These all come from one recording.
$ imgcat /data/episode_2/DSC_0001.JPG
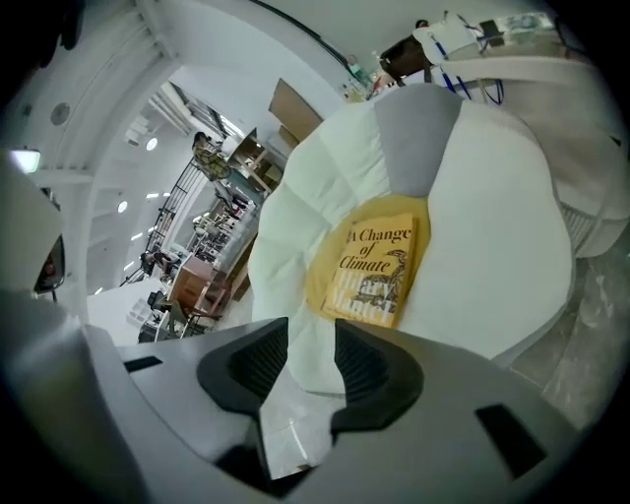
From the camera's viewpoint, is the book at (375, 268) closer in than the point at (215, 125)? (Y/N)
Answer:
Y
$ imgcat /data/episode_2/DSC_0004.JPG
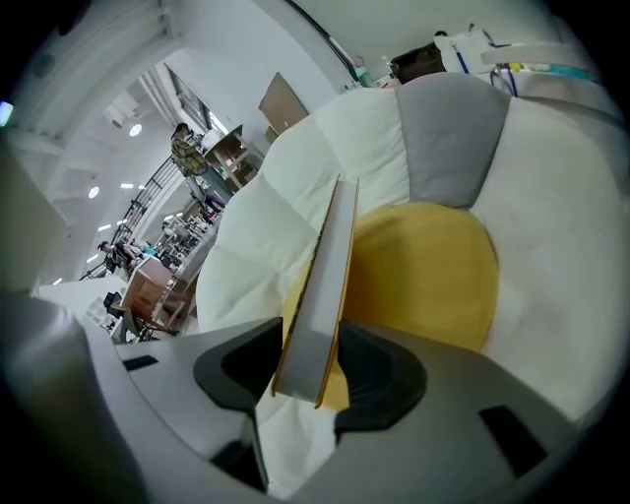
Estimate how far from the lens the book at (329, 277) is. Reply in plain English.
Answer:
The camera is 108 mm from the book at (329, 277).
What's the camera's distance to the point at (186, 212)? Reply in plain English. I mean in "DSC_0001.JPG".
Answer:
Roughly 4963 mm.
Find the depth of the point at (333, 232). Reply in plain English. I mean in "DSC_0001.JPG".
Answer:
I'd say 531 mm.
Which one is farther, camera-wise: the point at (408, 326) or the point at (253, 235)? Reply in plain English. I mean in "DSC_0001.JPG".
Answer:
The point at (253, 235), it's more distant.
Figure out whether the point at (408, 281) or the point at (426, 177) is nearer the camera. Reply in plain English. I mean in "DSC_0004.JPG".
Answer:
Closer: the point at (408, 281)
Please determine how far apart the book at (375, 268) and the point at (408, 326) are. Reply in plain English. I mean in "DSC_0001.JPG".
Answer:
The distance is about 120 mm.
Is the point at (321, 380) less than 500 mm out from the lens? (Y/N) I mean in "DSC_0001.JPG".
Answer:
Y
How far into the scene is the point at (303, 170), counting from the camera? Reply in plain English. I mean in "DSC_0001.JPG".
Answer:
About 556 mm from the camera.
